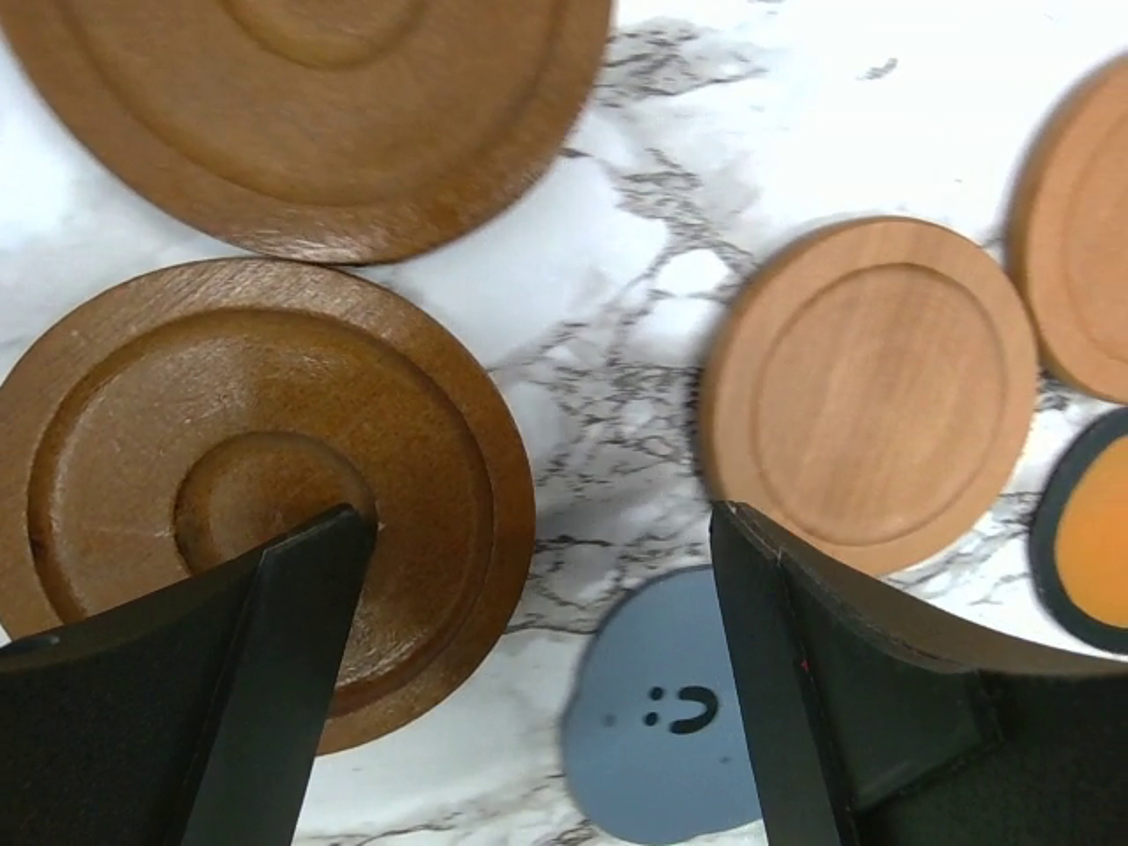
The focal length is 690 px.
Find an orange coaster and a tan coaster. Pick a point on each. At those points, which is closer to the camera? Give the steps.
Orange coaster: pixel (868, 395), depth ≈ 16.8 cm
Tan coaster: pixel (311, 131), depth ≈ 12.8 cm
Comparison: 12.8 < 16.8
Answer: tan coaster
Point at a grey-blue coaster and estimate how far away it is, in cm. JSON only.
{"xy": [656, 753], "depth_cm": 18.5}
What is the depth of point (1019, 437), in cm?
17.8
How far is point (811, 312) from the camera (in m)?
0.159
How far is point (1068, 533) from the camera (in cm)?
19.6
